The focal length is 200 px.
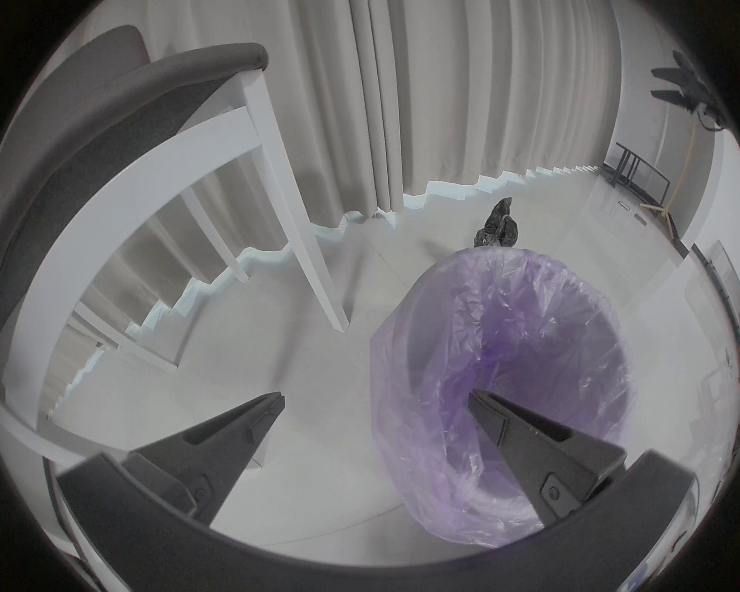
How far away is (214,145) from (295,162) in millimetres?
454

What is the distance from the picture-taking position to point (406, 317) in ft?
0.511

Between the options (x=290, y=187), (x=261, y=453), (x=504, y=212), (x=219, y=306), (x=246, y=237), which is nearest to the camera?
(x=290, y=187)

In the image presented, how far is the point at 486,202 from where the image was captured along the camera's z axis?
2.252ft

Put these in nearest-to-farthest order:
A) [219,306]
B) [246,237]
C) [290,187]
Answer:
[290,187] → [219,306] → [246,237]

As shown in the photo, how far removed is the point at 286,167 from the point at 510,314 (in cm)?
29.8

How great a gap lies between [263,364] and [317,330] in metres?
0.143

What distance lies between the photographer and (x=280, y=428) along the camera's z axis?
1.023 ft

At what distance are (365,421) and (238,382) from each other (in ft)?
0.945

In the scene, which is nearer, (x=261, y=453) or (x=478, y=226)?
(x=261, y=453)

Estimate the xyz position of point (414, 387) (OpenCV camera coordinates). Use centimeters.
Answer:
(3.1, 6.2, 12.9)

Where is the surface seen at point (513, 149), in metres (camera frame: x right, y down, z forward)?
(0.693, -0.706, 0.685)

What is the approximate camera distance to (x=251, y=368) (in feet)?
1.280

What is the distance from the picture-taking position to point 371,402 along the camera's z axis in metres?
0.332

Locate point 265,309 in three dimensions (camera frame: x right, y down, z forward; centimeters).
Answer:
(-27.1, 3.2, 48.6)

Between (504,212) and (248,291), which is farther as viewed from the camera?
(248,291)

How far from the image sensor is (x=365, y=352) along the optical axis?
39.0cm

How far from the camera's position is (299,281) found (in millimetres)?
530

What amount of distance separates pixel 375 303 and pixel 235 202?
484 mm

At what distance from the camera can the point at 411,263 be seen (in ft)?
1.711

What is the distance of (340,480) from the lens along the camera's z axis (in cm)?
25.0

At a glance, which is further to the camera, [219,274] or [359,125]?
[219,274]

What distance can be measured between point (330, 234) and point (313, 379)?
1.531ft
